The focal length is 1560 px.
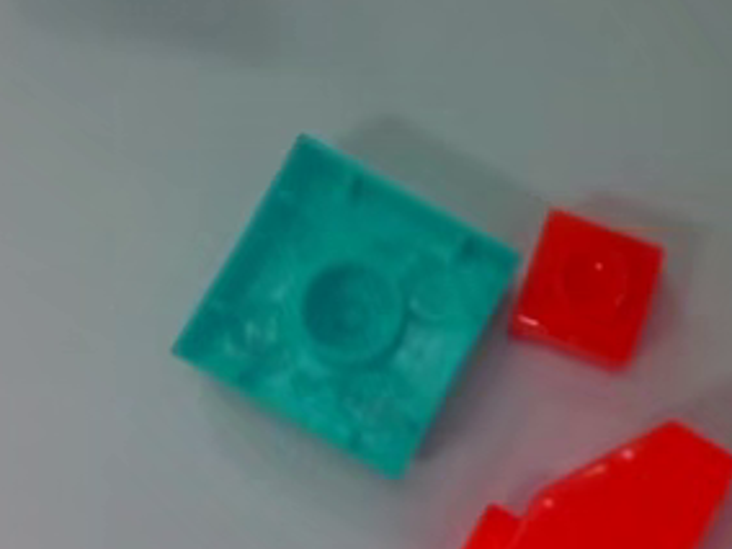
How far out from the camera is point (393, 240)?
0.641 feet

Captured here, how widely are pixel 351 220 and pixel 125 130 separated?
0.117ft

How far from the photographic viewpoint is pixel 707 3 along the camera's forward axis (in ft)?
0.683

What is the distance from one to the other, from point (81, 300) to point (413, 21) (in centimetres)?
5.7

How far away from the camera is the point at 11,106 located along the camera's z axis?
0.211 m

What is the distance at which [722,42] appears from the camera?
0.680 ft

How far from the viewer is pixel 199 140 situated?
0.209m

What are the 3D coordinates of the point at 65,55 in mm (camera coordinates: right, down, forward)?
(-40, -30, 212)

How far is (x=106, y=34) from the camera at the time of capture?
0.697 ft

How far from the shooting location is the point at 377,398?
19.3 cm

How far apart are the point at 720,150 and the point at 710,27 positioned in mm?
17

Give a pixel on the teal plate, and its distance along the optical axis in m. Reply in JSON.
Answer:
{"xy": [349, 338], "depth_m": 0.194}

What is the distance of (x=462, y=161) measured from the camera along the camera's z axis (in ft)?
0.678

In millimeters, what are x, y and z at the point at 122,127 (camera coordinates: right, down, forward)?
(-32, -20, 210)
